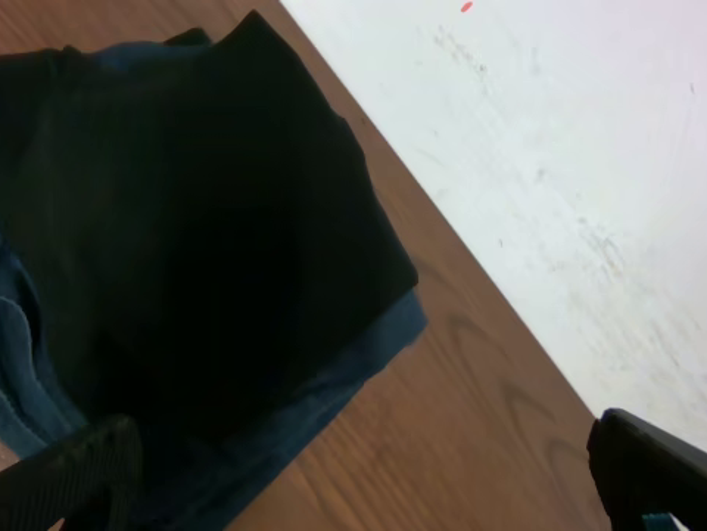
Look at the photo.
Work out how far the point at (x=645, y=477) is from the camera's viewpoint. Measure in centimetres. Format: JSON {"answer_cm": 7.6}
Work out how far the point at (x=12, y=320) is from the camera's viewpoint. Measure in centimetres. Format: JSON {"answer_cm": 23.3}
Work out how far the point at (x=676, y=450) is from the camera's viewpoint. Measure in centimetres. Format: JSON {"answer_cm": 7.4}
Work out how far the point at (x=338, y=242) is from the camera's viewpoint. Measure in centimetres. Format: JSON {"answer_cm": 28.1}
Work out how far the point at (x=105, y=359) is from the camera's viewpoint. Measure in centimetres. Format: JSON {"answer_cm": 24.4}
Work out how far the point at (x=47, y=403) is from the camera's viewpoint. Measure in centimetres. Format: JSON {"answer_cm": 24.6}
